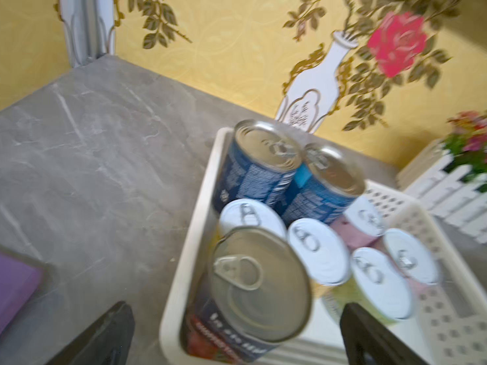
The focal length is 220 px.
Which way, up or down in the wrist camera picture, should the jaws move so they point straight at the white basket at (457,332)? Use a full sentence. In the camera picture, the jaws need to travel toward the white basket at (457,332) by going down.
Could you work out how far sideways the hand has to go to line up with the white basket at (457,332)? Use a full sentence. For the fingers to line up with the white basket at (457,332), the hand should shift 0.269m right.
Tell me the along-axis distance from the gripper's tips to the white basket at (457,332). Use a full sentence. The axial distance from the jaws to the white basket at (457,332) is 0.099m.
Say whether the arm needs to shift left or right to align with the dark can at (263,158). Use a full sentence. Relative to the end effector, the dark can at (263,158) falls on the right.
Estimate the distance from the camera to the dark can at (263,158). Use a full sentence. The depth of the dark can at (263,158) is 0.236m.
wrist cam: the dark can at (263,158) above or below the jaws' center line, how far
Use a full sentence. To line the gripper up with the dark can at (263,158) in its own frame, it must move 0.010m up.
